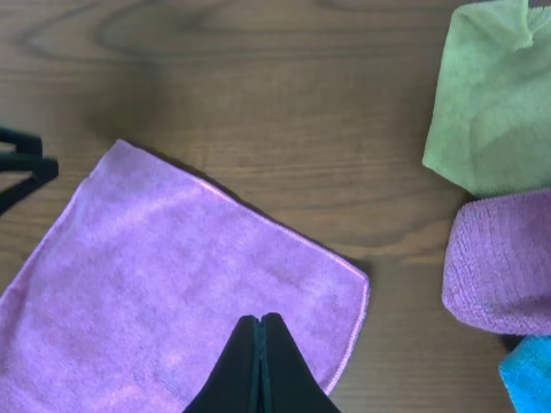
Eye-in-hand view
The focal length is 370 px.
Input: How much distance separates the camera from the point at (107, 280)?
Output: Its depth is about 32.7 centimetres.
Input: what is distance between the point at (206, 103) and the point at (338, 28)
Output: The distance is about 14.6 centimetres.
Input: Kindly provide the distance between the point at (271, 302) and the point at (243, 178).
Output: Approximately 11.1 centimetres.
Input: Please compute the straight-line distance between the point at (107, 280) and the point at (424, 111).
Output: roughly 31.9 centimetres
